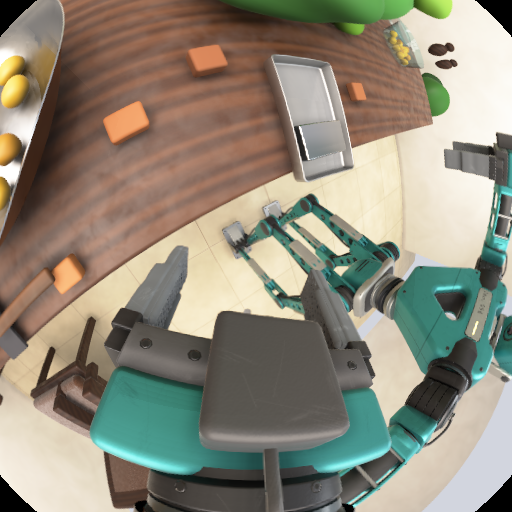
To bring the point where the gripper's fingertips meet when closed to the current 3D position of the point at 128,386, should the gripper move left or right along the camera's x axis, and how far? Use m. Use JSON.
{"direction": "left", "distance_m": 0.031}

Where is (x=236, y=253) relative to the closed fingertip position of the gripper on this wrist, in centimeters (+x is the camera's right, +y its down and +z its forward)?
(-9.8, -2.7, 92.9)

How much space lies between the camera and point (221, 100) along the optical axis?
0.857 ft

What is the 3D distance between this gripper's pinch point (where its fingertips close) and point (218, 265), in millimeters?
1048

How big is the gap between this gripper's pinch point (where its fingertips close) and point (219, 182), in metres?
0.210

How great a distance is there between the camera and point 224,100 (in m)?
0.263

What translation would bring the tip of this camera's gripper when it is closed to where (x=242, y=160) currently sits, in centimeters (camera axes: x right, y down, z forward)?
(-1.6, -17.4, 15.8)

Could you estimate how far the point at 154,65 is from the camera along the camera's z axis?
0.188m

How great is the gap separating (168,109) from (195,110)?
0.141 feet

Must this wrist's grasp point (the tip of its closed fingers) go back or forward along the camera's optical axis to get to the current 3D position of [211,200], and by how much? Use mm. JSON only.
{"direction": "forward", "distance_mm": 158}

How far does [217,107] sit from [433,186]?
2453 millimetres

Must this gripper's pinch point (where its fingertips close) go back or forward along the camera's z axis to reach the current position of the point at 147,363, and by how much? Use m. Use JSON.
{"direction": "back", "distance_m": 0.105}

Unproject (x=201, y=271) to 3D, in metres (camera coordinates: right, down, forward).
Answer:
(-0.315, 0.090, 1.143)

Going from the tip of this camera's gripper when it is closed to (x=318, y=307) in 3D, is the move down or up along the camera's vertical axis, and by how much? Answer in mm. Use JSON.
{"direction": "down", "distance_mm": 21}

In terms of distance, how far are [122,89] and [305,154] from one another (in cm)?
33.0

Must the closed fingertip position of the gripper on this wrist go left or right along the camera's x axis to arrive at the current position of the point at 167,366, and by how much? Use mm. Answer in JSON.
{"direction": "left", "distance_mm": 22}

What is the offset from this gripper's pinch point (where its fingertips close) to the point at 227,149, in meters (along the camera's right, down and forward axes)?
(-0.040, -0.187, 0.140)

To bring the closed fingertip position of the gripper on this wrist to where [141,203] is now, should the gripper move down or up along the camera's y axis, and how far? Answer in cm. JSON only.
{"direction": "up", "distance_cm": 9.2}

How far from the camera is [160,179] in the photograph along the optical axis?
0.876 feet

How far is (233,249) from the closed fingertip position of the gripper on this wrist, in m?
0.939
